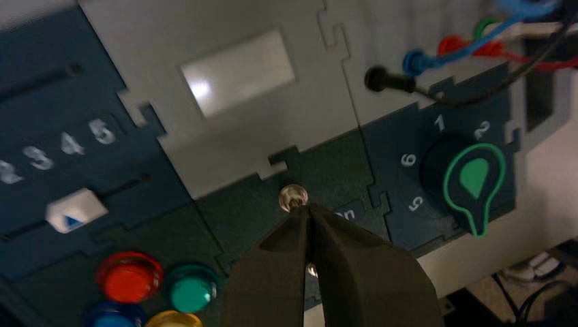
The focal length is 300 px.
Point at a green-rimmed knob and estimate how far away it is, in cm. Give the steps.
Position in the image: (464, 165)
Endpoints: (421, 169), (495, 194)
Size in pixels = √((495 − 421)² + (194 − 169)²) = 78 px
True size ≈ 4.5 cm
Distance = focal length × true size / size in pixels = 300 × 4.5 / 78 = 17.3 cm
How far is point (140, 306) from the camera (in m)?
0.17
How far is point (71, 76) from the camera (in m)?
0.12
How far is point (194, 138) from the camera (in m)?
0.15
